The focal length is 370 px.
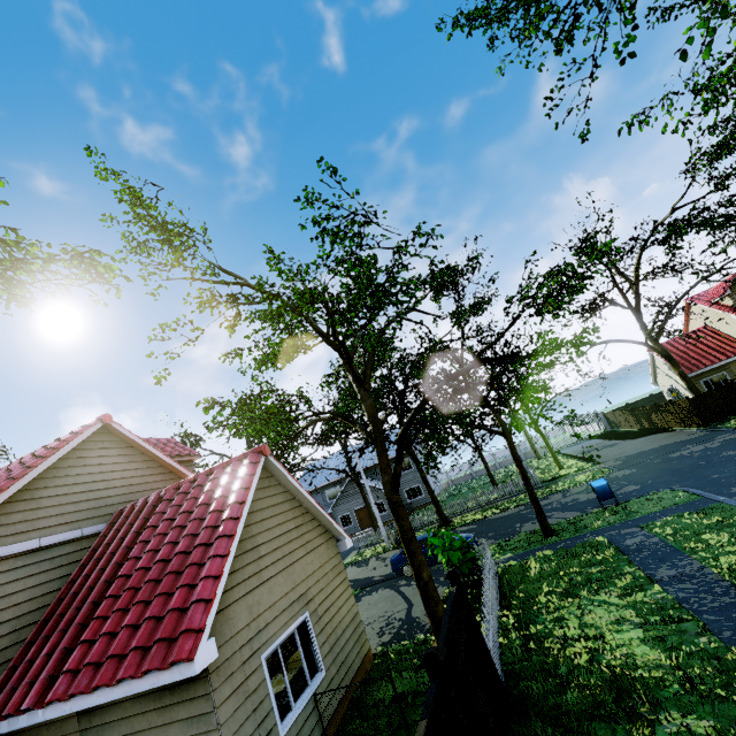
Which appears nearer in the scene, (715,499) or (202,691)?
(202,691)

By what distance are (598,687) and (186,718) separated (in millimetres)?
7108

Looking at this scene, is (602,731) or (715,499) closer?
(602,731)

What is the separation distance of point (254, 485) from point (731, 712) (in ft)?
29.5

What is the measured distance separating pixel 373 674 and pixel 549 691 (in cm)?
476

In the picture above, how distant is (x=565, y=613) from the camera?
941 cm

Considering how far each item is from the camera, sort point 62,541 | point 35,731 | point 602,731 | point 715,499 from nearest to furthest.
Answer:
point 602,731 → point 35,731 → point 62,541 → point 715,499

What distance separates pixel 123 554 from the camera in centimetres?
884

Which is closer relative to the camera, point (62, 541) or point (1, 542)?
point (1, 542)

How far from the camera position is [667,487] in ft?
54.5

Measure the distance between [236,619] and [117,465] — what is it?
23.8 ft

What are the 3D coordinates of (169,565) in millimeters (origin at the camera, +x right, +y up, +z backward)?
(-4117, -4093, -7637)

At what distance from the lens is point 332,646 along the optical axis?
9.40 m

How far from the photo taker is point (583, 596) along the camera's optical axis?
9.98m

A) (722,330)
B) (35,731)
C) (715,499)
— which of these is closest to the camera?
(35,731)

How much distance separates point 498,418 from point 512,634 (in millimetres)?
9887

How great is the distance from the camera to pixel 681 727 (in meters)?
5.38

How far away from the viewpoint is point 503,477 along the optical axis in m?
38.9

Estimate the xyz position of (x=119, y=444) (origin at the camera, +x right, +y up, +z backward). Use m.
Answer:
(-8.09, -2.49, -11.96)

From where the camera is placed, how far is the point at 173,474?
13.4 m

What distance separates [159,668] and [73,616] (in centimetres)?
368

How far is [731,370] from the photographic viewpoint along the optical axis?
30.6 metres

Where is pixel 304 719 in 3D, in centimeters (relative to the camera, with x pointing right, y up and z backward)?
(-130, -718, -752)
